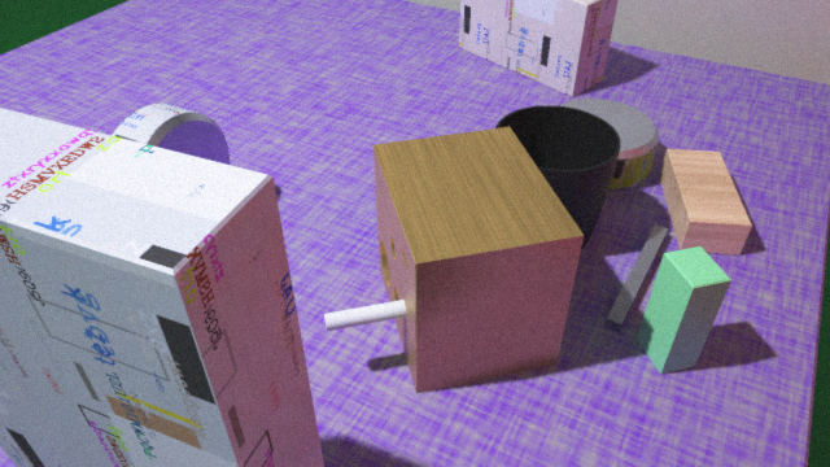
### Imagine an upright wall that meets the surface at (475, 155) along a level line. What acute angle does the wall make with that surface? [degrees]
90

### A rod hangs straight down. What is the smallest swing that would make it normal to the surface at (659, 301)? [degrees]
90

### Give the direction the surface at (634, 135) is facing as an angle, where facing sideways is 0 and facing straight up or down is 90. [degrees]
90

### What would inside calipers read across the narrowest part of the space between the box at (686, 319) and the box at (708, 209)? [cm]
8

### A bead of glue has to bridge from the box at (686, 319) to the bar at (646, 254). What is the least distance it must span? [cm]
1

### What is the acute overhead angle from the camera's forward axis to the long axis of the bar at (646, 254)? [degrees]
32

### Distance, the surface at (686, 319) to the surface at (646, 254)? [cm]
10

